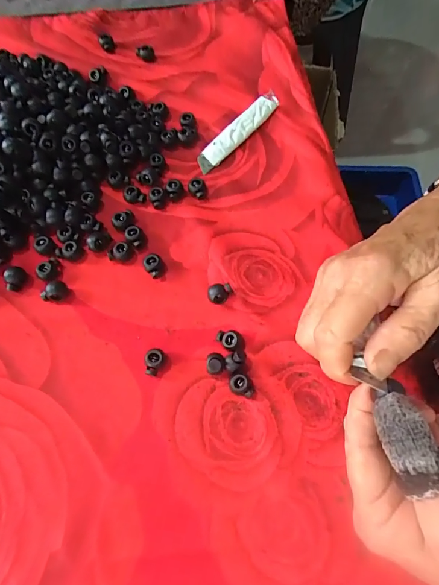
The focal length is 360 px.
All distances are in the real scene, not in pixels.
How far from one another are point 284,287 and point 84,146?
0.200 metres

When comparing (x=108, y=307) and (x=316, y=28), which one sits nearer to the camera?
(x=108, y=307)

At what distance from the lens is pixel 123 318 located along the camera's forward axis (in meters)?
0.273

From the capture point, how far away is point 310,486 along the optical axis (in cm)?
22.8

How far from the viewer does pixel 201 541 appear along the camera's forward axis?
217mm

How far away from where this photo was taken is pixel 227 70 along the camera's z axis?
1.251 feet

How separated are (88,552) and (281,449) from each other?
0.432ft

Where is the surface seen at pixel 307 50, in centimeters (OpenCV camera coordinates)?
(18.6, -50.9, 74.6)

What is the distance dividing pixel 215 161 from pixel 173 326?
0.520 ft

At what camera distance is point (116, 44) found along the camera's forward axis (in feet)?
1.303

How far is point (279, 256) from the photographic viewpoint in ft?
0.947

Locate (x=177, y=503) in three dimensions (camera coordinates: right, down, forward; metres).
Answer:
(-0.027, 0.134, 0.225)

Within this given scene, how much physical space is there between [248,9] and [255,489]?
485mm

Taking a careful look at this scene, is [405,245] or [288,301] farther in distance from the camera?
[288,301]

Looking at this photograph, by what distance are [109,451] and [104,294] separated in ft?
0.370

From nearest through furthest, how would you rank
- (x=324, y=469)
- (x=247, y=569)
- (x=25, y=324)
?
1. (x=247, y=569)
2. (x=324, y=469)
3. (x=25, y=324)

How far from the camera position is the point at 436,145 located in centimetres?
99.0

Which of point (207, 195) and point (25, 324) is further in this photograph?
point (207, 195)

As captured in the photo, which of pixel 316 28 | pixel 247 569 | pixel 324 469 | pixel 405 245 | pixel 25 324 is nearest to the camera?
pixel 405 245

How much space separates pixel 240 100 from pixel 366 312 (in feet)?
0.893

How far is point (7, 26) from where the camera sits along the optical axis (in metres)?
0.397

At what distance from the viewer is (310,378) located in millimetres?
254

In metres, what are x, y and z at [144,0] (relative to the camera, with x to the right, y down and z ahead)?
(-0.091, -0.354, 0.431)
